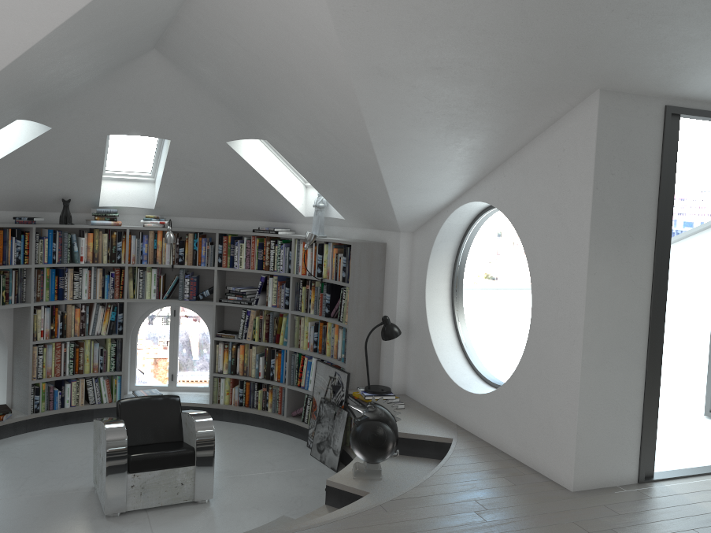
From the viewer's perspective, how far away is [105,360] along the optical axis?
24.1 ft

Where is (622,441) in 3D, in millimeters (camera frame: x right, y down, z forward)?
(1684, 1102, 4492)

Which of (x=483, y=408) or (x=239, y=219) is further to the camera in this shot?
(x=239, y=219)

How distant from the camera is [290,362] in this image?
7.21m

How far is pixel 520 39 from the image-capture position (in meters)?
3.58

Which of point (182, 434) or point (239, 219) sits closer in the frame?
point (182, 434)

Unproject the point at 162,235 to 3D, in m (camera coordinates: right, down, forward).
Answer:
(-2.07, -0.33, 7.44)

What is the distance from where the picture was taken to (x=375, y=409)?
4806mm

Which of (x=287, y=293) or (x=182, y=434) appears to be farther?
(x=287, y=293)

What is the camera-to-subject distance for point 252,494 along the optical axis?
18.8ft

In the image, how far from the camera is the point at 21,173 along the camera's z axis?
20.7ft

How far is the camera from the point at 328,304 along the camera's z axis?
6829 millimetres

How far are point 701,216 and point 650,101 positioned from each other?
51.7 ft

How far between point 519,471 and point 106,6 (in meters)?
3.70

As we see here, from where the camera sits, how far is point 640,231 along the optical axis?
4388 mm

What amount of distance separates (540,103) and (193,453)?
3.61m

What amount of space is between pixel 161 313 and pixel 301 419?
997 inches

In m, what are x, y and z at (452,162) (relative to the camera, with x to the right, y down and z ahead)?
(0.69, -0.74, 4.94)

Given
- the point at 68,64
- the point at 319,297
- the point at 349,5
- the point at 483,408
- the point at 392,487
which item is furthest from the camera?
the point at 319,297

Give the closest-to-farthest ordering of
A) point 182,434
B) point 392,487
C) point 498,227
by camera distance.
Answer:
1. point 392,487
2. point 182,434
3. point 498,227

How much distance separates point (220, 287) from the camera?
759 cm

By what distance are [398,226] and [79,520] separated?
3393 mm

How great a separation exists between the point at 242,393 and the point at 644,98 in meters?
5.01
